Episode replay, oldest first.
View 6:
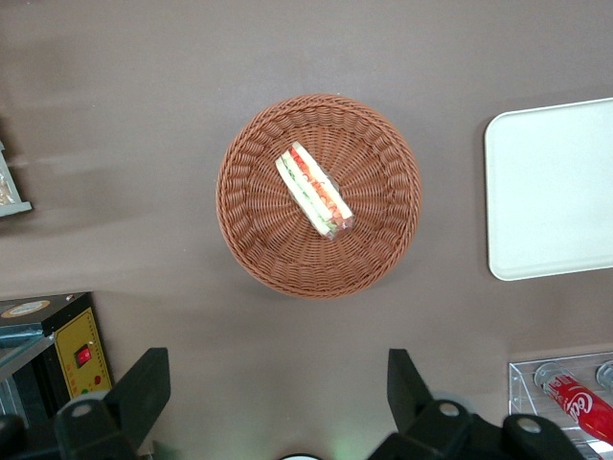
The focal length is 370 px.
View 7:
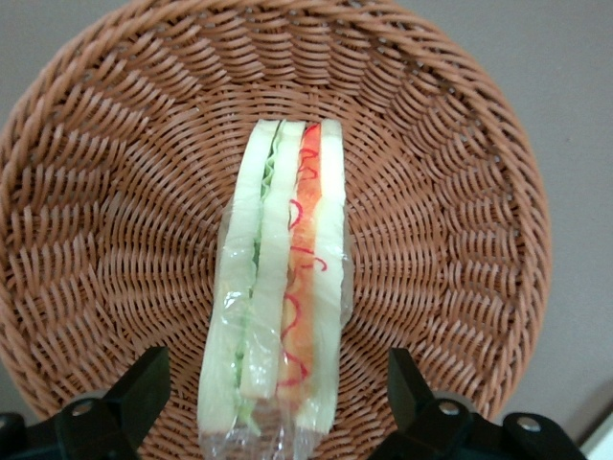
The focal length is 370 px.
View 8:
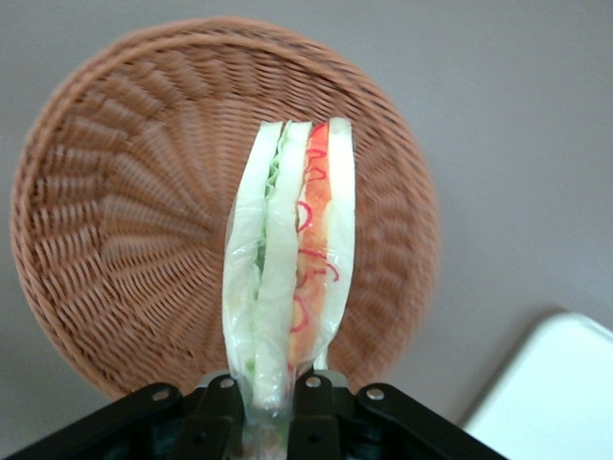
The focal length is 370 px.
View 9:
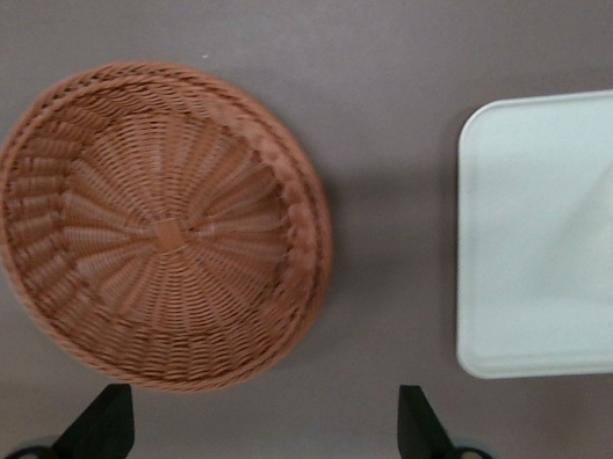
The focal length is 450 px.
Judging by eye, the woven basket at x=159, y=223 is 16.4 inches from the camera.
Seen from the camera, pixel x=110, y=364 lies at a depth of 16.6 inches.
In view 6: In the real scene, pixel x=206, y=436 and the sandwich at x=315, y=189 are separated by 20.2 inches, point to point.
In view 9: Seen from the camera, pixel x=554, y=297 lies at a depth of 16.9 inches.
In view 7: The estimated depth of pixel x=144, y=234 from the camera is 8.9 inches.
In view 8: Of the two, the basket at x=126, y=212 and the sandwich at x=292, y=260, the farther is the basket.
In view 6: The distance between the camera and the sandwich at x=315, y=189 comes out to 19.1 inches.
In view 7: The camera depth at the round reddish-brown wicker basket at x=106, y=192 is 8.8 inches.
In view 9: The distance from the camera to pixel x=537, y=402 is 18.2 inches.
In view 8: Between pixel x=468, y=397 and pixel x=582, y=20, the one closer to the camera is pixel x=582, y=20.
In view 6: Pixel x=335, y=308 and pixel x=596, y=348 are 18.1 inches apart.
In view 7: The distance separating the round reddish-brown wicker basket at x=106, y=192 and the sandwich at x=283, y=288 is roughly 5.8 inches.
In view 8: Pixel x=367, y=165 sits 10.8 inches from the camera.
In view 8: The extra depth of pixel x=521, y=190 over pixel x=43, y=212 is 1.8 inches.
